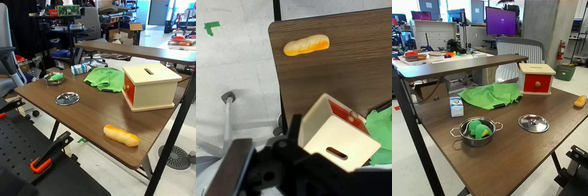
Question: 300 cm: is pixel <265, 53> farther than that from the camera?
A. No
B. Yes
Answer: A.

Question: Guess how far pixel <358, 31> is from the lens.
A. 47.1 cm
B. 15.7 cm
C. 27.2 cm
Answer: A.

Question: What is the distance between pixel <206, 45> and pixel <338, 97>, measured point to point?
A. 65.9 cm
B. 43.2 cm
C. 28.3 cm
D. 100.7 cm
Answer: D.

Question: Which one is more in the foreground, pixel <338, 97> or pixel <377, 37>?
A. pixel <377, 37>
B. pixel <338, 97>
Answer: A.

Question: Would you say pixel <206, 45> sits under 320 cm away from the camera?
A. Yes
B. No
Answer: A.

Question: Camera distance of pixel <205, 143>?
A. 150.6 cm
B. 225.4 cm
C. 337.4 cm
D. 100.6 cm
Answer: A.

Question: What distance is pixel <324, 193> from the camera at?
A. 3.7 cm
B. 8.0 cm
Answer: B.

